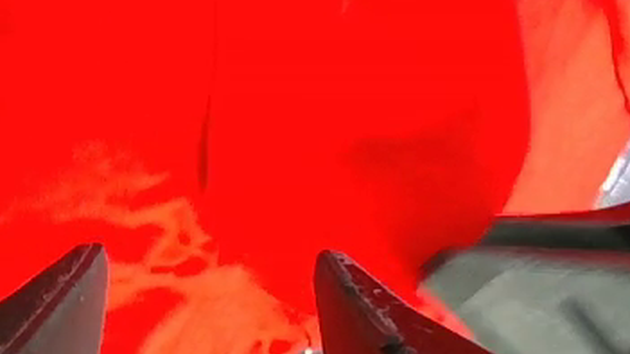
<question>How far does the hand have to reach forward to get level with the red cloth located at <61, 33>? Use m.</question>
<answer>about 0.040 m</answer>
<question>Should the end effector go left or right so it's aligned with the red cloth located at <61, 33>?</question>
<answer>left</answer>
